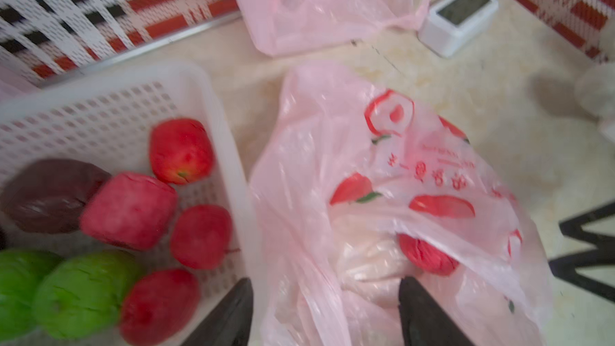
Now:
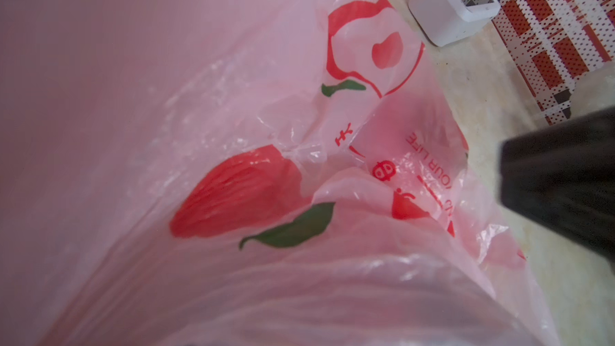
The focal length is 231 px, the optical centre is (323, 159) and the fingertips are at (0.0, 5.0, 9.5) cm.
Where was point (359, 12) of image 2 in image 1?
[378, 101]
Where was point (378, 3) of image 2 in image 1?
[386, 93]
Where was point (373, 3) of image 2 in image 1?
[383, 94]
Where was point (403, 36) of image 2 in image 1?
[402, 104]
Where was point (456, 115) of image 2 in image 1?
[471, 104]
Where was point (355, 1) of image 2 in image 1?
[374, 99]
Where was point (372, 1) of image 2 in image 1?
[383, 93]
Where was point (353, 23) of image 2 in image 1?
[377, 106]
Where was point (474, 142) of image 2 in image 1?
[491, 119]
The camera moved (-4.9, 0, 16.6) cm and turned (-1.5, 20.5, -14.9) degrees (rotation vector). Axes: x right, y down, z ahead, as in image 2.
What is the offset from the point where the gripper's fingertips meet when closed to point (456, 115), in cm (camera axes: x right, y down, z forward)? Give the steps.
Same point in image 1: (471, 104)
Lens distortion: small
Without the rotation = (471, 104) rotated by (1.5, -20.5, 14.9) degrees = (382, 131)
Parallax in x = 382 - 456 = -74 px
Pixels from centre = 382 - 323 = 59 px
Depth = (focal length · move right - pixels from centre · move ahead) / parallax = (231 · (-4.9) - 59 · 16.6) / (-74) = (-1131.9 - 979.4) / (-74) = -2111.3 / (-74) = 28.5 cm
Right of the camera ≈ 16.5 cm
Down from the camera ≈ -5.1 cm
Offset = (right, down, depth) - fingertips = (16.5, -5.1, 28.5) - (0.0, 5.0, 9.5) = (16.5, -10.1, 19.0) cm
Is that point where the fingertips would close? no
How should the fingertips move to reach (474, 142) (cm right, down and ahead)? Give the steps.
Same point in image 1: (491, 119)
Lens distortion: small
Without the rotation = (491, 119) rotated by (1.5, -20.5, 14.9) degrees = (392, 148)
Parallax in x = 392 - 474 = -82 px
Pixels from centre = 392 - 323 = 69 px
Depth = (focal length · move right - pixels from centre · move ahead) / parallax = (231 · (-4.9) - 69 · 16.6) / (-82) = (-1131.9 - 1145.4) / (-82) = -2277.3 / (-82) = 27.8 cm
Right of the camera ≈ 18.3 cm
Down from the camera ≈ -1.8 cm
Offset = (right, down, depth) - fingertips = (18.3, -1.8, 27.8) - (0.0, 5.0, 9.5) = (18.3, -6.8, 18.3) cm
Is that point where the fingertips would close? no
